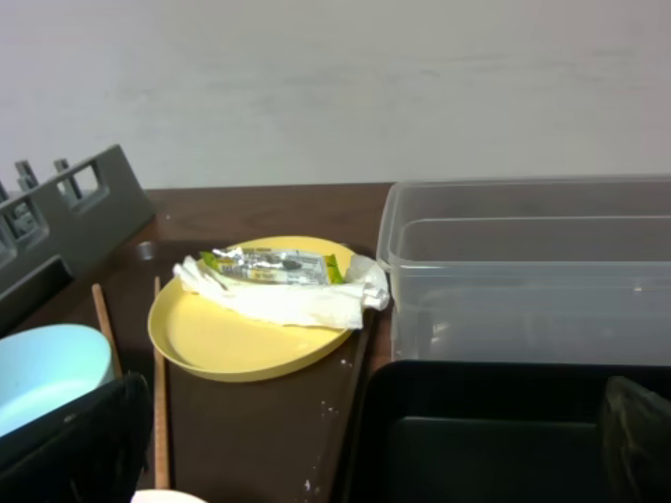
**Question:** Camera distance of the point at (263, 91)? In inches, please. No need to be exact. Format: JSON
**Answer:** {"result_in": 24}

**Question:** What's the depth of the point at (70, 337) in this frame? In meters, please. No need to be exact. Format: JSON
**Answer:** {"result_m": 0.34}

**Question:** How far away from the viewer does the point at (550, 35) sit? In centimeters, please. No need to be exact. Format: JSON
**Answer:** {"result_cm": 50}

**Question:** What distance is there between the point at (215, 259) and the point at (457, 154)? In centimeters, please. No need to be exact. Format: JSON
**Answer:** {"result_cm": 35}

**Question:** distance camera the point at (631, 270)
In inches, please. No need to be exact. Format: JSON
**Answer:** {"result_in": 9}

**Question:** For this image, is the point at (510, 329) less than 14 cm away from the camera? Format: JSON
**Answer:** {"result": false}

